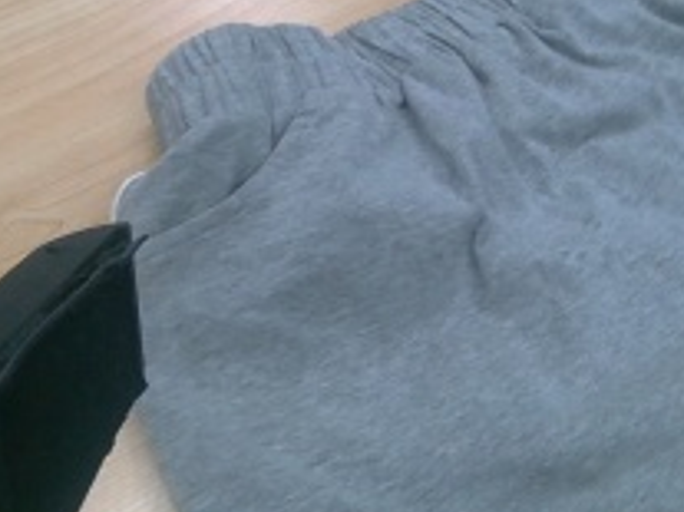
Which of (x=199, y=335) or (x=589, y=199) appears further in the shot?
(x=589, y=199)

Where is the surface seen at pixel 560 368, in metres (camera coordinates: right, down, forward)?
(0.081, 0.041, 0.266)

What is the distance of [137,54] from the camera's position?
334mm

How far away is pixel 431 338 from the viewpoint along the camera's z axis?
267 millimetres

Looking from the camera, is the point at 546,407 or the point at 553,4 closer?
the point at 546,407

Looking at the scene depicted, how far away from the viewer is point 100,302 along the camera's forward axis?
3.26 inches

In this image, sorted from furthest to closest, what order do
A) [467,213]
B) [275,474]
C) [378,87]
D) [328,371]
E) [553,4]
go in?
1. [553,4]
2. [378,87]
3. [467,213]
4. [328,371]
5. [275,474]

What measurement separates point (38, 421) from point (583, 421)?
0.730 feet

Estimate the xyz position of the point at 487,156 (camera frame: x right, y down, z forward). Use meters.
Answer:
(0.062, -0.043, 0.305)

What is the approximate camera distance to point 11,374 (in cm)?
6.6

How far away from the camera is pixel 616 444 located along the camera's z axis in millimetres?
255

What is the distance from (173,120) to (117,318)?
0.210 meters

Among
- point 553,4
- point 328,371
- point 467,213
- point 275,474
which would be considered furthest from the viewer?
point 553,4

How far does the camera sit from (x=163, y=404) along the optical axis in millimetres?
241

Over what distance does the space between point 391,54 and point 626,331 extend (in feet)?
0.513

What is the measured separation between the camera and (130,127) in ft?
1.027

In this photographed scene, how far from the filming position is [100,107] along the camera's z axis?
12.47 inches

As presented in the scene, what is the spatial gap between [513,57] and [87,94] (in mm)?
198

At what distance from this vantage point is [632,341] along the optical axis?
27.6 cm

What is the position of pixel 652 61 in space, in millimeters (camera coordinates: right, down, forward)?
(152, -96, 343)

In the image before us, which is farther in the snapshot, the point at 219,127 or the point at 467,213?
the point at 467,213

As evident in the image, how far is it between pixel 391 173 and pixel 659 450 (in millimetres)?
143
